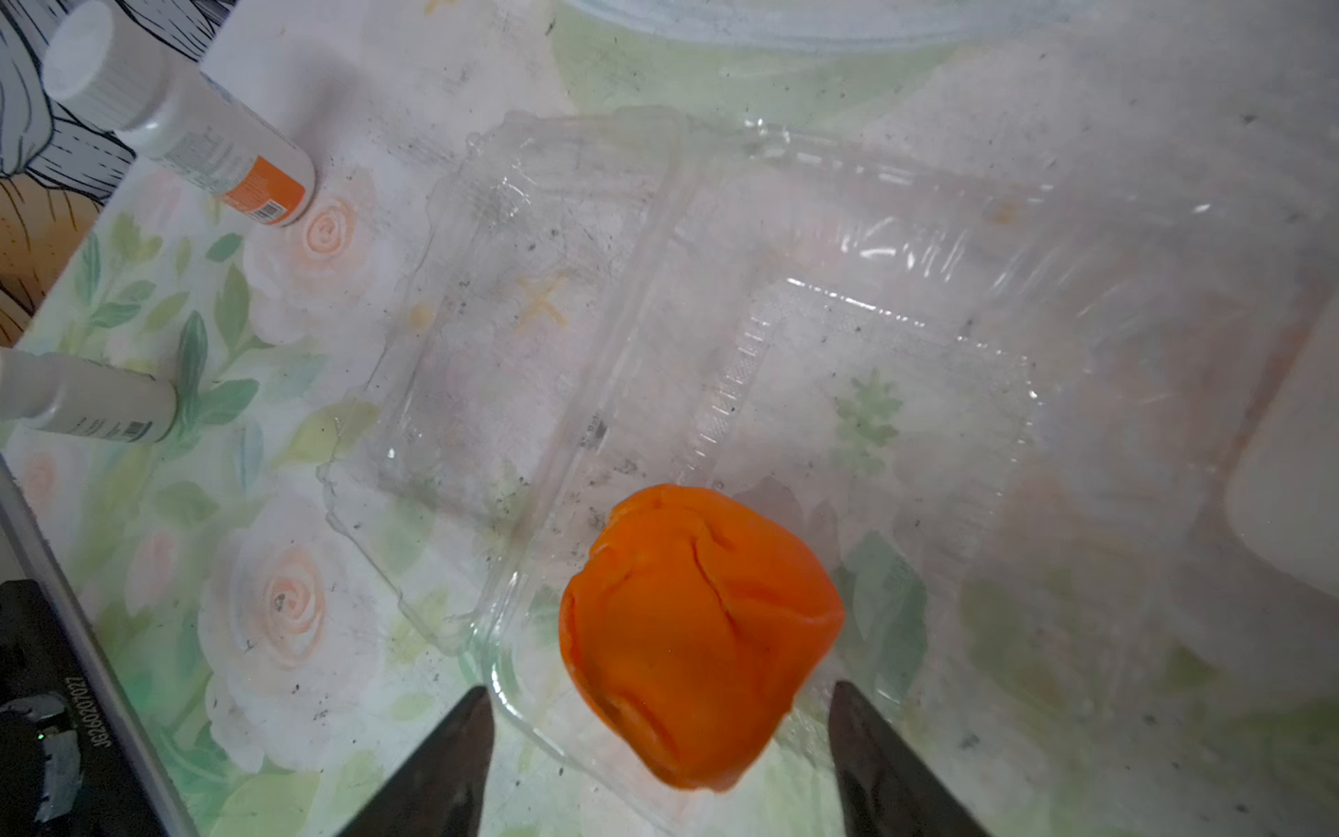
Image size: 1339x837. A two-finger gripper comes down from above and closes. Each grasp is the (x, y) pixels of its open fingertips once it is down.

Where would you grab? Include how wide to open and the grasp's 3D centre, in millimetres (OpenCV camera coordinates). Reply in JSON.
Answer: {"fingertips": [[580, 515], [836, 705]], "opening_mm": 86, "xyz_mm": [11, 45, 135]}

